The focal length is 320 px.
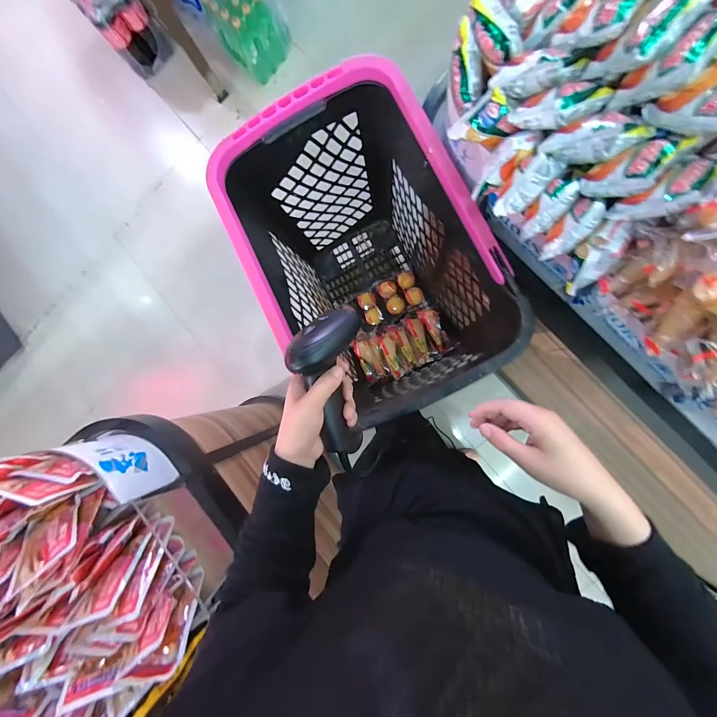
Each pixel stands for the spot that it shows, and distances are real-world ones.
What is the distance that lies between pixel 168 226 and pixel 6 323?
99.2 centimetres

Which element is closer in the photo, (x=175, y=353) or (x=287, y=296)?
(x=287, y=296)

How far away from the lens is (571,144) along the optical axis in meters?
0.349

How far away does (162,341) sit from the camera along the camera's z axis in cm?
148.8

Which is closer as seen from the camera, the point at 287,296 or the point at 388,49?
the point at 287,296

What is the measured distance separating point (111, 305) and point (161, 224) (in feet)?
1.689

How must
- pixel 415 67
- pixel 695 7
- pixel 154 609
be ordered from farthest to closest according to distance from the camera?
pixel 415 67 → pixel 154 609 → pixel 695 7

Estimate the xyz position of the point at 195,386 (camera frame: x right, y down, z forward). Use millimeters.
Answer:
(-770, 134, 1496)

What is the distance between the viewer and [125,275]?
58.37 inches

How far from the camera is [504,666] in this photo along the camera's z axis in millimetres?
174

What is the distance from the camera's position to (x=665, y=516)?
87.0 centimetres

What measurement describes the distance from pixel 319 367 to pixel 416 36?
5.426ft

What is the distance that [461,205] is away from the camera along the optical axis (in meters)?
0.486

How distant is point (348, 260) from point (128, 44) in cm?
147.3

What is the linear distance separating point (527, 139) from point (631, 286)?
21.1cm

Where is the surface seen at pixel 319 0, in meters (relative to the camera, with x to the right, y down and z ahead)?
(-0.171, -1.551, 1.373)

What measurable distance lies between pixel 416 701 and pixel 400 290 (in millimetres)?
856

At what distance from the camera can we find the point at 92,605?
17.35 inches

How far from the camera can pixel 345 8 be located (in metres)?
1.351

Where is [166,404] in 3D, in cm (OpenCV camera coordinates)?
(-85.9, 20.6, 141.6)

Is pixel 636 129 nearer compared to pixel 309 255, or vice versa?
pixel 636 129

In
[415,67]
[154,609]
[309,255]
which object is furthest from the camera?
[415,67]

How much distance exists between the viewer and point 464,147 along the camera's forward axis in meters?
0.465
